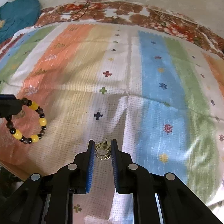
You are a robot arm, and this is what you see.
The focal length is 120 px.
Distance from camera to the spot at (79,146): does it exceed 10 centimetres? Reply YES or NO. YES.
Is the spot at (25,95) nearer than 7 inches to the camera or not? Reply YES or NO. NO.
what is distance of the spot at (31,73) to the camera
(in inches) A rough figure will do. 11 inches.
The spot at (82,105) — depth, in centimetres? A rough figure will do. 24 centimetres.
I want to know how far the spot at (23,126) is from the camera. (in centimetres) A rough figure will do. 21 centimetres.
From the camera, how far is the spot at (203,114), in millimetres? 248 millimetres.
